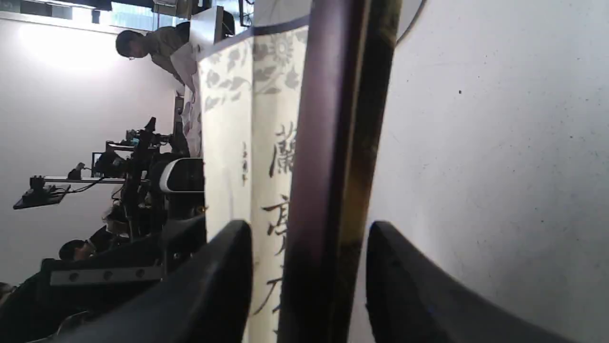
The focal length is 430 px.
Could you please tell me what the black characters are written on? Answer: The cream part of the long object
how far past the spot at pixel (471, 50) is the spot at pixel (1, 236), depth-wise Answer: The distance from the camera to the spot at pixel (1, 236) exceeds that to the spot at pixel (471, 50) by 3.005 m.
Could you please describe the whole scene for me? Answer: Two dark gripper fingers reach in from the bottom edge, near a long cream and dark brown object with black East Asian characters on it. A plain grey surface fills the right side. On the left, the tilted background shows a room with people and dark equipment.
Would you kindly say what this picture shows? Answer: It shows a tilted close-up of a gripper by a cream and dark brown object with writing on it, with a room in the background.
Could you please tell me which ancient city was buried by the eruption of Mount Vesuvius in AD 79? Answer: Pompeii
